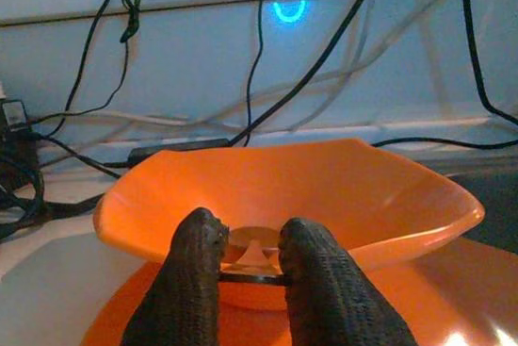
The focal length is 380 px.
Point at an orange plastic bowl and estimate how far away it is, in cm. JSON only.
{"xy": [391, 211], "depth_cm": 22.7}
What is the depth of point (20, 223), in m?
0.343
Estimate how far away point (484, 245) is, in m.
0.230
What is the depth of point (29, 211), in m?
0.349
